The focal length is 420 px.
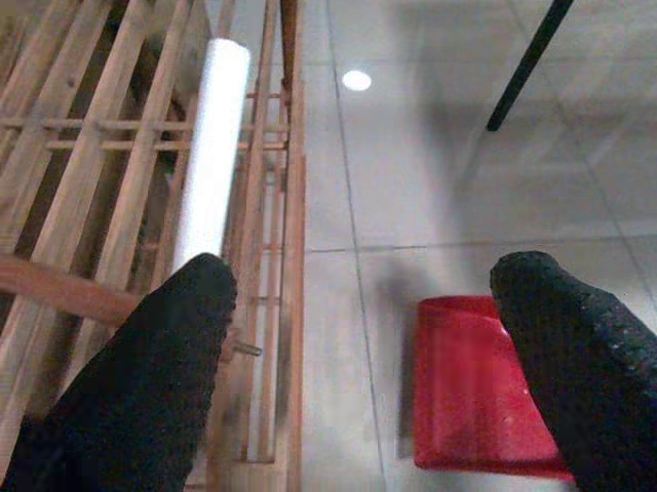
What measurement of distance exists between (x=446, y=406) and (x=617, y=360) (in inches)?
23.92

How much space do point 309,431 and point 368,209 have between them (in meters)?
0.42

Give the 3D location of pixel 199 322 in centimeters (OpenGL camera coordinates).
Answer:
(-2.6, -1.5, -8.2)

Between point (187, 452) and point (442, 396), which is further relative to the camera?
point (442, 396)

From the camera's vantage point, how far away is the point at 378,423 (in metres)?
0.66

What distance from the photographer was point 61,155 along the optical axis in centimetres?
33.9

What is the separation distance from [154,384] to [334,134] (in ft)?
2.96

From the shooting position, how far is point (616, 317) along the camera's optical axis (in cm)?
6.8

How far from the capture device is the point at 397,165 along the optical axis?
89.2 centimetres

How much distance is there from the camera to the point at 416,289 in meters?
0.76

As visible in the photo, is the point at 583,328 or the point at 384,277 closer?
the point at 583,328

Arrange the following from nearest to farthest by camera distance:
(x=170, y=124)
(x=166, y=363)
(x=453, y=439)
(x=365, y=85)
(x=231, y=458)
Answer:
1. (x=166, y=363)
2. (x=231, y=458)
3. (x=170, y=124)
4. (x=453, y=439)
5. (x=365, y=85)

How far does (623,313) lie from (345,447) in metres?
0.65

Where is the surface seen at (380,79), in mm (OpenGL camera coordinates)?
(118, 395, -1012)

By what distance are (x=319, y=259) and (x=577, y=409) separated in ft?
2.36

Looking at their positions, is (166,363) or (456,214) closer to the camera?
(166,363)

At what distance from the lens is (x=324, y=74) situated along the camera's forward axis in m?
1.02

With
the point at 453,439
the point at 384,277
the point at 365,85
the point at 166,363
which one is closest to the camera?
the point at 166,363

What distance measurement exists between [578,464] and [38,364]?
280 mm

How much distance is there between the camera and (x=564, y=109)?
0.98 meters

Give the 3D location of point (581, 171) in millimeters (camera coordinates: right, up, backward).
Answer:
(535, 154, -896)

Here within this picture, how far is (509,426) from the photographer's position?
58.9 centimetres

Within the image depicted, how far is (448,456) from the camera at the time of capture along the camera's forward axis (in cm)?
58.5
